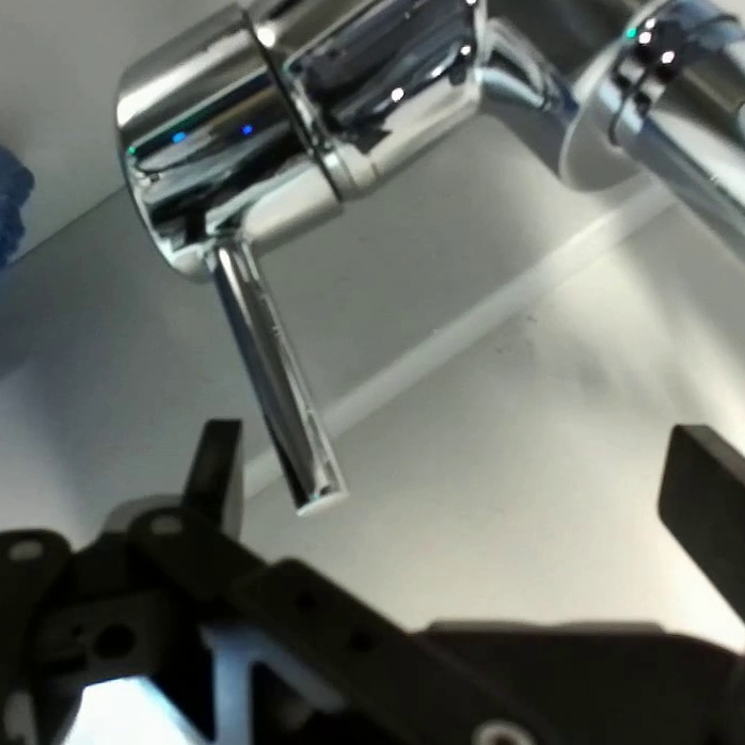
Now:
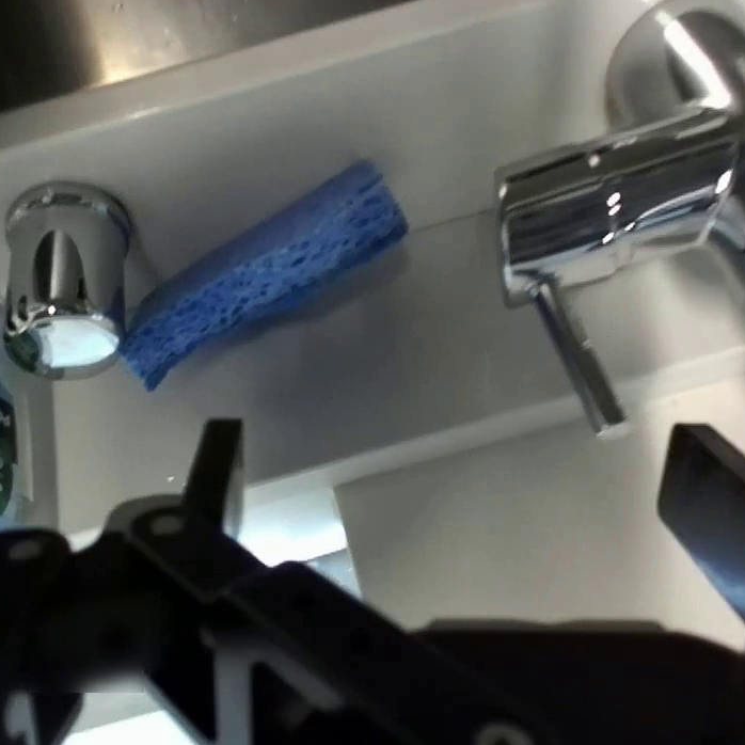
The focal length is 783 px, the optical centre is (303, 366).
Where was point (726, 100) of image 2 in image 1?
out of view
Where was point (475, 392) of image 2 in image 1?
[251, 408]
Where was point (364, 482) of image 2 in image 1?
hidden
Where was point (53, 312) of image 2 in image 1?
out of view
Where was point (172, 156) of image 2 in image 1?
out of view
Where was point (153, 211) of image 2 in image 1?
out of view
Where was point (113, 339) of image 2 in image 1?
out of view
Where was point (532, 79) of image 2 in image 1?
out of view
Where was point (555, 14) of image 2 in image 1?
out of view
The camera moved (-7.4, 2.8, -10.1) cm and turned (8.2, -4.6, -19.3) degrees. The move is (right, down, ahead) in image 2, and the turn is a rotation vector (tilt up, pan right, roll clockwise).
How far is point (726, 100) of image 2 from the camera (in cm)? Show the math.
Match in image 1: out of view, so can't triangulate
Estimated depth ≈ 26.7 cm
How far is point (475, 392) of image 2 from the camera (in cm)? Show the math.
Match in image 1: (251, 408)
Lens distortion: small
Without the rotation = (251, 408) rotated by (-8.2, 4.6, 19.3) degrees = (283, 510)
Parallax in x = 283 − 475 = -192 px
Pixels from centre = 283 − 303 = -20 px
Depth = (focal length × move right − pixels from centre × move ahead) / parallax = (783 × (-7.4) − (-20) × (-10.1)) / (-192) = (-5794.2 − 202) / (-192) = -5996.2 / (-192) = 31.2 cm
